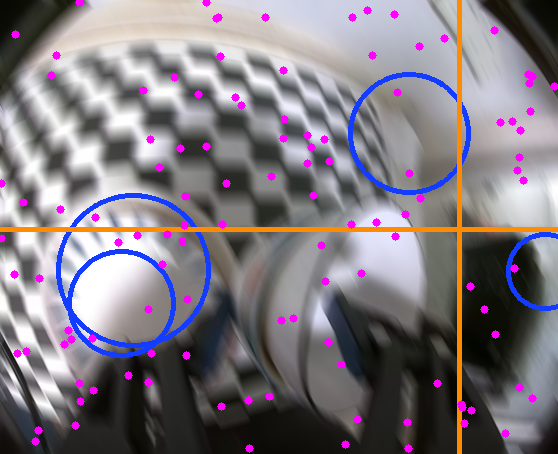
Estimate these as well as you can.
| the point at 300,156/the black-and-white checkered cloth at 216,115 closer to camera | The black-and-white checkered cloth at 216,115 |
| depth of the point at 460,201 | 42.2 cm |
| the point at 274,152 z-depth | 25.3 cm |
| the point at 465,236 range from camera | 41.7 cm |
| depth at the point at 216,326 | 8.4 cm |
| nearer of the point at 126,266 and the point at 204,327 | The point at 204,327 |
